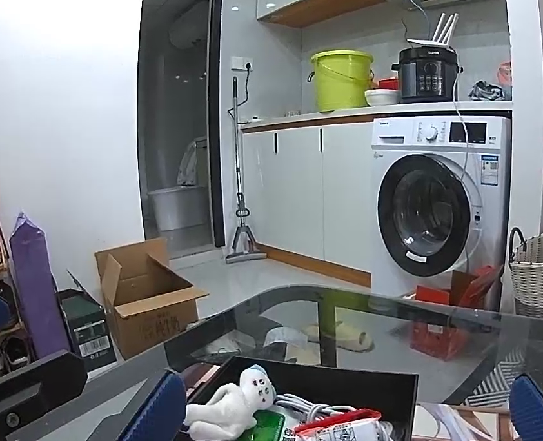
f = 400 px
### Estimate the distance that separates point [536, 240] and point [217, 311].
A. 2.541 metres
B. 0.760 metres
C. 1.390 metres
C

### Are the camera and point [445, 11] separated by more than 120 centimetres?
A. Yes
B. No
A

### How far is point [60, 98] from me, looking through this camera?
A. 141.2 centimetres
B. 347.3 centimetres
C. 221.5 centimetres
A

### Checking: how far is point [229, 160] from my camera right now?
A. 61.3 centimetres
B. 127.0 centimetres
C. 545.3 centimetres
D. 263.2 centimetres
D

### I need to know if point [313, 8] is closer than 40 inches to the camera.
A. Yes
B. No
B

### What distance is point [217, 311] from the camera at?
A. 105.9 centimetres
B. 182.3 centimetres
B

